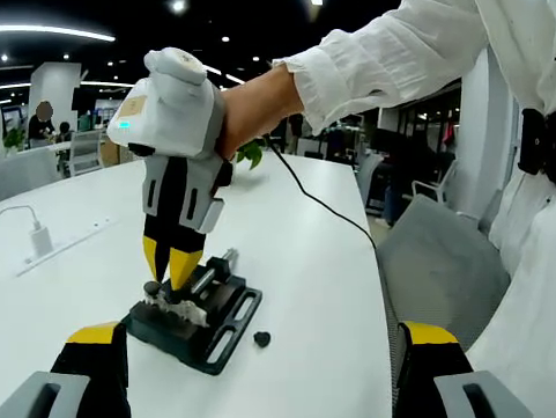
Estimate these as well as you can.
depth at point (188, 183) ... 191 mm
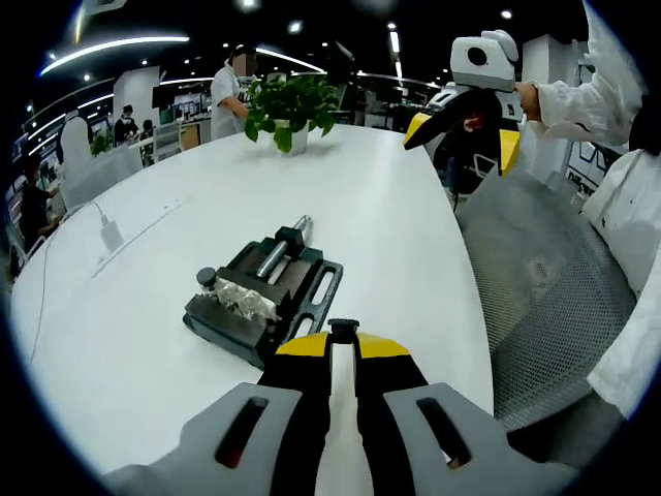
depth at the stopper at (342, 329) ... 121 mm
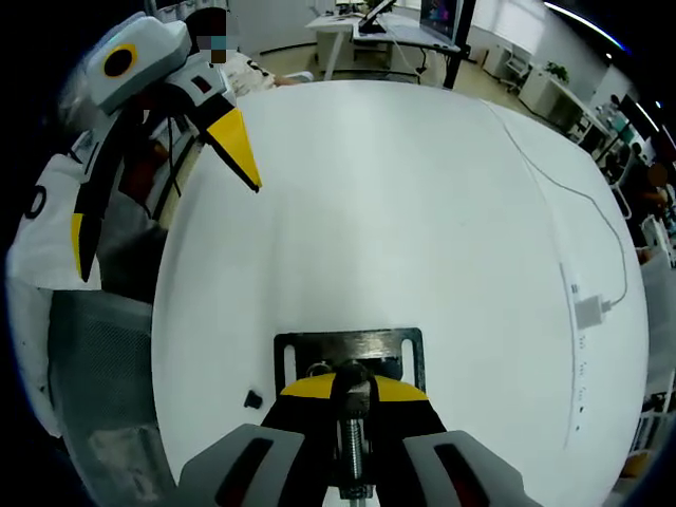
depth at point (495, 171) ... 273 mm
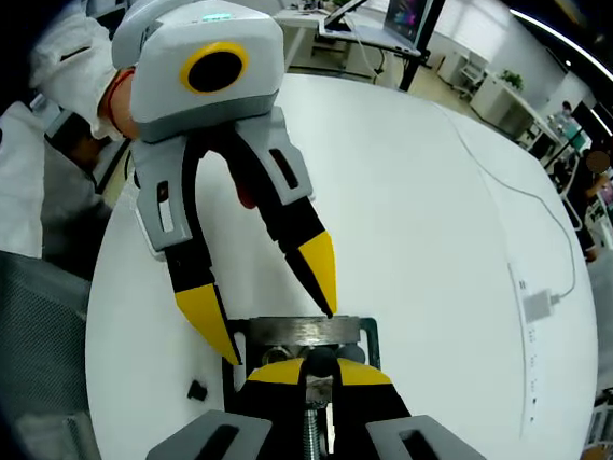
depth at the black stopper at (320, 359) ... 114 mm
